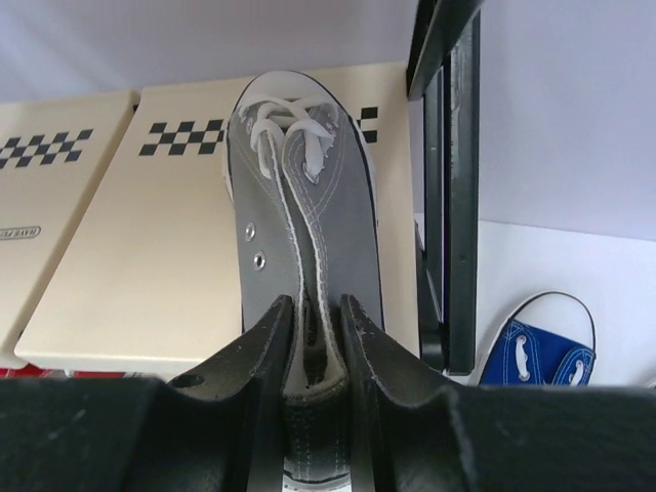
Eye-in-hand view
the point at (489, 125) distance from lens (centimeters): 37.7
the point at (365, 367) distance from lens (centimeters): 8.5
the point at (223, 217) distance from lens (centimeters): 25.8
